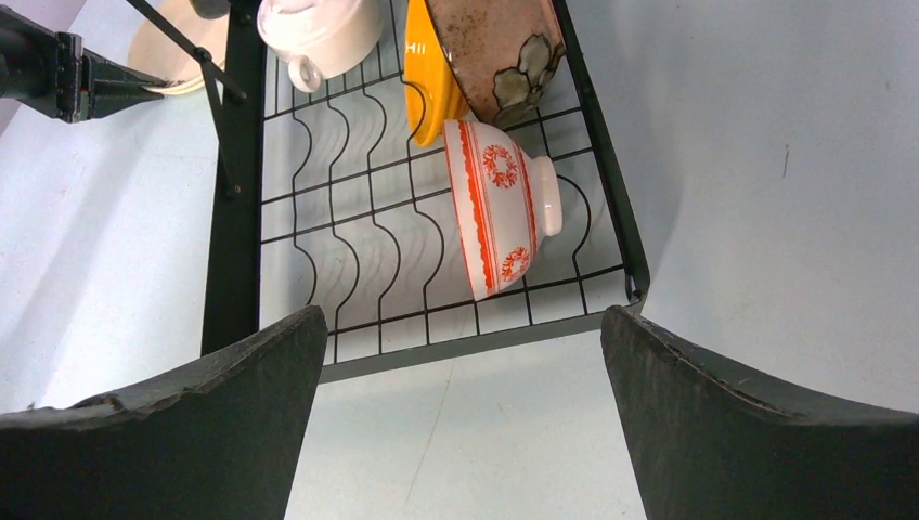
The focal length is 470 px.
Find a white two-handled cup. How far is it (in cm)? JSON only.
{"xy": [320, 33], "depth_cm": 38.2}
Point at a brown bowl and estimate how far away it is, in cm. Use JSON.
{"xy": [499, 35], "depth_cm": 27.0}
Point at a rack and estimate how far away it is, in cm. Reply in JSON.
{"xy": [336, 235], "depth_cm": 36.9}
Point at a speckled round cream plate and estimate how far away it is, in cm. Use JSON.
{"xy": [157, 59], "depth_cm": 54.1}
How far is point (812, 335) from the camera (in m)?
0.276
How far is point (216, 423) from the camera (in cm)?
8.5
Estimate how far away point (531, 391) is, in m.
0.311
